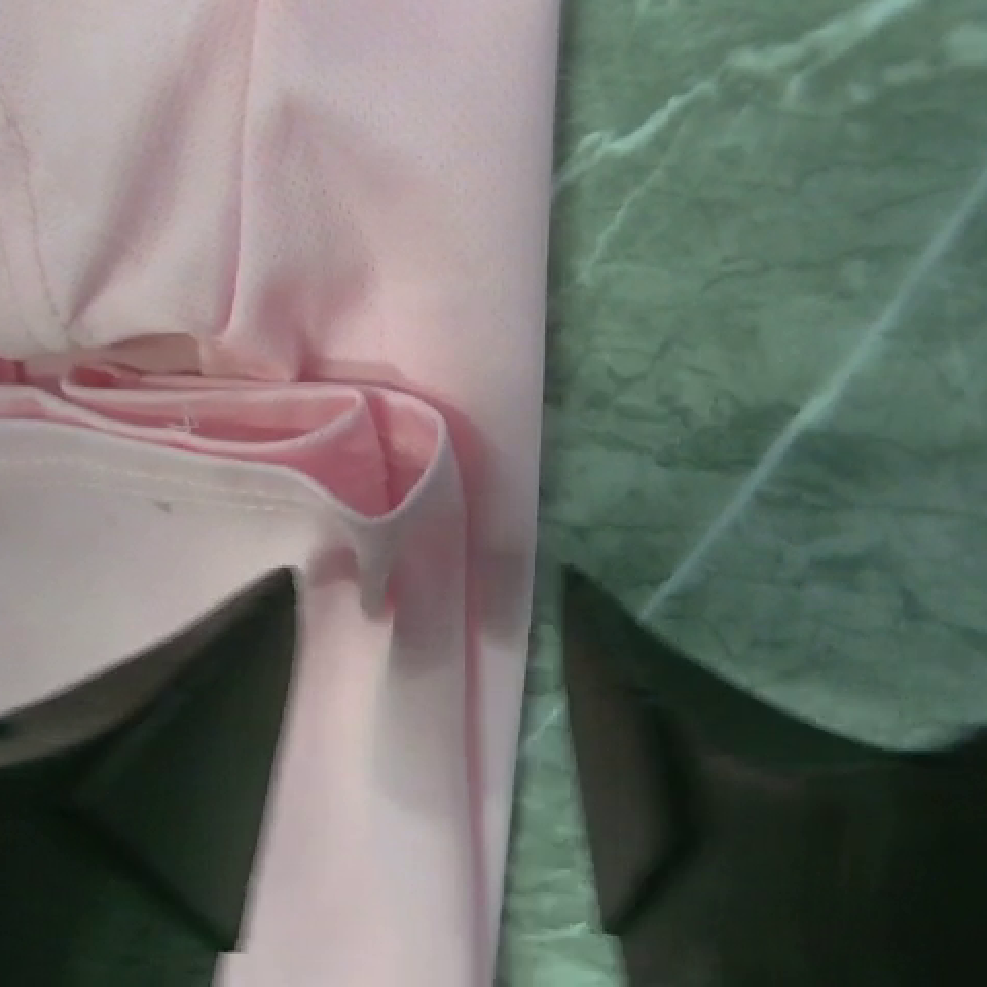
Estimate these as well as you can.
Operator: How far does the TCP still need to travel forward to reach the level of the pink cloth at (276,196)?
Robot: 4.0cm
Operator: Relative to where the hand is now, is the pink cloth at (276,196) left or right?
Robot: Left
